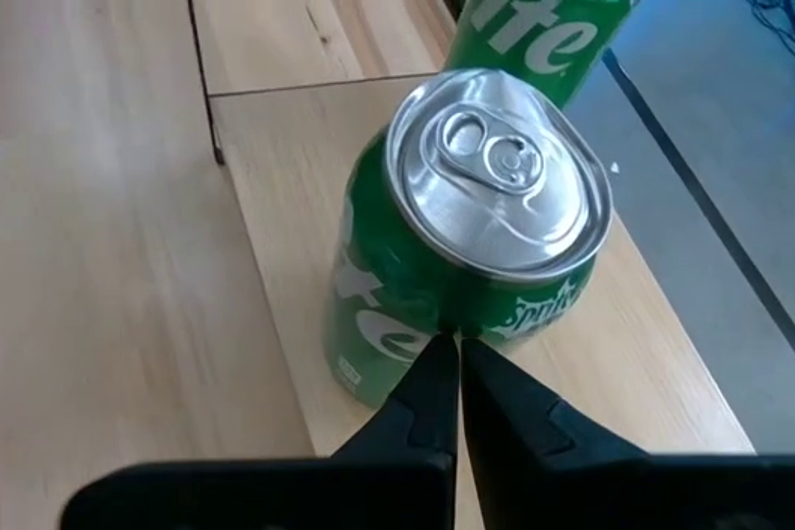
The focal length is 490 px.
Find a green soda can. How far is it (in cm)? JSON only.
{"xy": [536, 38], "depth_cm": 19.4}
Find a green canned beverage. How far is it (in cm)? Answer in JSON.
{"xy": [476, 223], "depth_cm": 10.6}
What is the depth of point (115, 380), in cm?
22.2
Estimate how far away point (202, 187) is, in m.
0.275
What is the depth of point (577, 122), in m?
1.685
